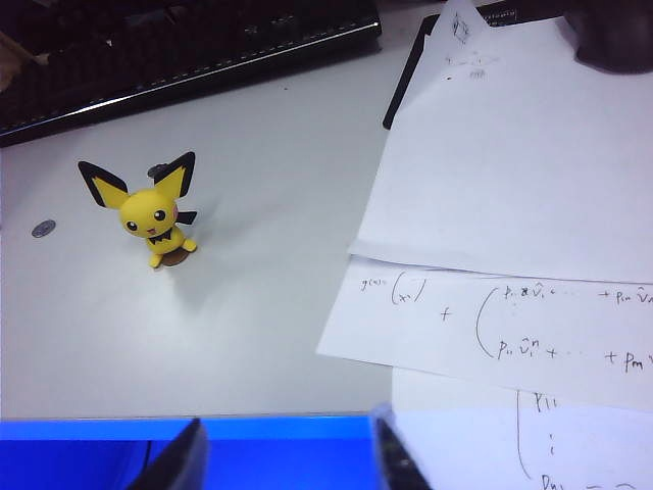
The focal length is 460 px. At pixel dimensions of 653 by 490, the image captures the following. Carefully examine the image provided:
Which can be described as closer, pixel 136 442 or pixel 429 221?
pixel 136 442

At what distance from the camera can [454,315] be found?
9.08 inches

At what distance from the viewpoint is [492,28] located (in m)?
0.430

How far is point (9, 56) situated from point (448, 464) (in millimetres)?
643

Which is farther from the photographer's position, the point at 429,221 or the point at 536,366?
the point at 429,221

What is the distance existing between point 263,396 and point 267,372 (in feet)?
0.043

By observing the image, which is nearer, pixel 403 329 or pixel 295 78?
pixel 403 329

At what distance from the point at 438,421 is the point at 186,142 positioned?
329 mm

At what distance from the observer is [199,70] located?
1.506 feet

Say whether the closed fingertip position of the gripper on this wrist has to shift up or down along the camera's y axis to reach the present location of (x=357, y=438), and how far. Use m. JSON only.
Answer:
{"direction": "down", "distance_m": 0.048}

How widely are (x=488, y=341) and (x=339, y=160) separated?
181 mm

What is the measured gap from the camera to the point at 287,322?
25.2 cm

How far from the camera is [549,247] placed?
0.246 metres

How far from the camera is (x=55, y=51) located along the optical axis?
1.833ft

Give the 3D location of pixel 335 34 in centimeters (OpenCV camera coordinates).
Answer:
(0.3, -19.6, 43.5)

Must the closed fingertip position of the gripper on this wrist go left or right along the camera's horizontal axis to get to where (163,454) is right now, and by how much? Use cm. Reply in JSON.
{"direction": "left", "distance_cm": 2.2}

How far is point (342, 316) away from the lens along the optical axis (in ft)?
0.806

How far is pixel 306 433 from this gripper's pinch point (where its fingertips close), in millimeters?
120

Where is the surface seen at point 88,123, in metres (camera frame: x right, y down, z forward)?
(-0.258, -0.127, 0.493)

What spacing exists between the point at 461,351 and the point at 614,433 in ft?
0.215

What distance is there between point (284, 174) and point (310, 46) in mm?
163

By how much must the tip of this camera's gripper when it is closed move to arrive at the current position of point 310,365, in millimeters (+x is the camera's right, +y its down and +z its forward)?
(-2, 23, 134)

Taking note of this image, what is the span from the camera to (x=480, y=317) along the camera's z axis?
227 millimetres

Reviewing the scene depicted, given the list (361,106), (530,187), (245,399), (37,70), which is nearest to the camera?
(245,399)

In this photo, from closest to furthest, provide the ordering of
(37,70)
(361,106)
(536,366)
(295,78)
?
(536,366)
(361,106)
(295,78)
(37,70)

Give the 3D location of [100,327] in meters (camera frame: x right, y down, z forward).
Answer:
(-0.140, 0.050, 0.281)

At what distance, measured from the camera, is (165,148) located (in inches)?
16.56
